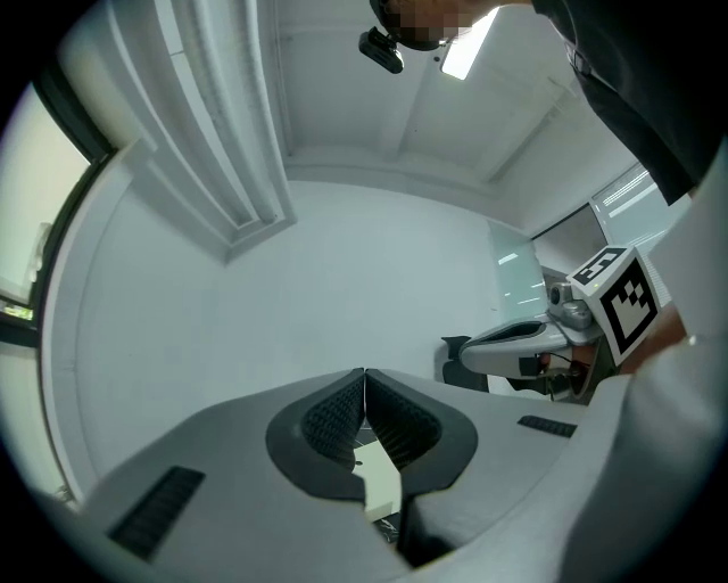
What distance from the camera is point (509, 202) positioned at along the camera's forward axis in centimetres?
195.8

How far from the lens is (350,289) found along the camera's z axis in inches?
50.86

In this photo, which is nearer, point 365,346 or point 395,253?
point 365,346

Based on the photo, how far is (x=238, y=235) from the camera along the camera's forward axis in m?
1.231

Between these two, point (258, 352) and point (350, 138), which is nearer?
point (258, 352)

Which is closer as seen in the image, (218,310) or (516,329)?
(516,329)

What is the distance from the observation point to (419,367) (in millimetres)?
1203

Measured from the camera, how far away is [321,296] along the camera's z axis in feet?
4.103

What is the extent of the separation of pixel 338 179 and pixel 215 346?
75.51 inches

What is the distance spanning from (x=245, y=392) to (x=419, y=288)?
1.572 m

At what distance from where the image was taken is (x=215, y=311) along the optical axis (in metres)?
1.052

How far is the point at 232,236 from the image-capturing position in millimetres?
1153

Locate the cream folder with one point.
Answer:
(381, 482)

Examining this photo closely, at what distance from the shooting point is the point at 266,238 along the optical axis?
1.333 m

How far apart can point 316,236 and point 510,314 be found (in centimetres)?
202.0

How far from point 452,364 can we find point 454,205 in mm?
1697

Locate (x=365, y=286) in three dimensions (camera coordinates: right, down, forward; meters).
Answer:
(0.007, -0.024, 1.315)

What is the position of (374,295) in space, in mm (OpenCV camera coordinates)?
(76, 46, 1304)
